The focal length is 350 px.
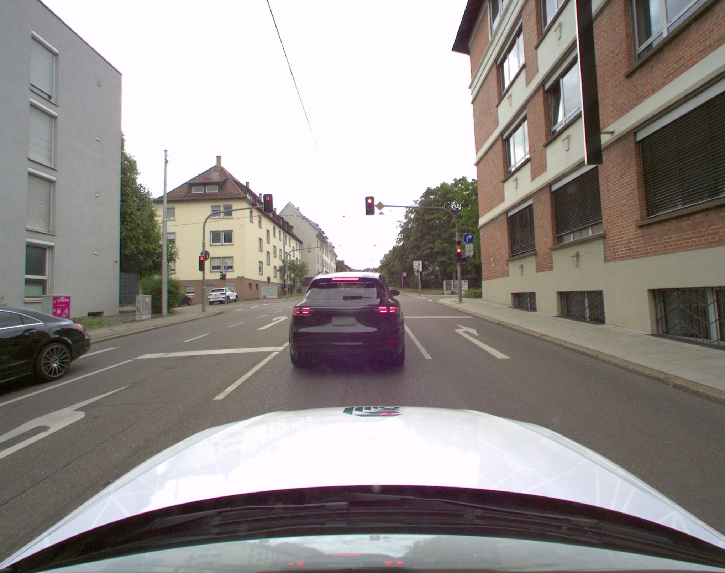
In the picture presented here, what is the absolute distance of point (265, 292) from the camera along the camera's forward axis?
3867 centimetres

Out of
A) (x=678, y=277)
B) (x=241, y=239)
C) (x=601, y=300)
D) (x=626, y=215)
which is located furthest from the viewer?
(x=241, y=239)

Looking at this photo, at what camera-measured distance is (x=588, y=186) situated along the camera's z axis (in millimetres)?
10063

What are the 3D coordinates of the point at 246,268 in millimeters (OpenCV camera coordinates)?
(-12769, -2015, 38105)

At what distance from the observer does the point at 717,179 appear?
20.8ft

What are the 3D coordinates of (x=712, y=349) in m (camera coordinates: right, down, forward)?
(6.30, 1.11, 6.19)

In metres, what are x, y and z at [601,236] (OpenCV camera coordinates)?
(6.55, -1.35, 9.35)

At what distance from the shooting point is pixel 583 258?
1026 centimetres

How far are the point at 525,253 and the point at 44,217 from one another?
1974 cm

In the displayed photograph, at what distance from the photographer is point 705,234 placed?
21.3 feet

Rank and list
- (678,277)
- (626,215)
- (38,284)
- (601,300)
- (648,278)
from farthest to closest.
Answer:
(38,284)
(601,300)
(626,215)
(648,278)
(678,277)

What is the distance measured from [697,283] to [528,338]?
3.42 meters

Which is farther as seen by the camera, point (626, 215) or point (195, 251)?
point (195, 251)

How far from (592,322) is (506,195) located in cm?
780

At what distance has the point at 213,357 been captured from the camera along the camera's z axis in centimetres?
714

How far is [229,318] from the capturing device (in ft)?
52.4

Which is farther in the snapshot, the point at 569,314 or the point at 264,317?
the point at 264,317

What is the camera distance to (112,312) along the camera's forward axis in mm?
17585

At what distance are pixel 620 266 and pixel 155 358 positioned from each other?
11296 mm

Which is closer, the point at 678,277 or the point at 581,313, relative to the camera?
the point at 678,277

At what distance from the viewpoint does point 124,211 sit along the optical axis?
19.1m

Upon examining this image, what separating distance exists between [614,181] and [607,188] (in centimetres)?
28

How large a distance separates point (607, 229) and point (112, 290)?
21.1 m
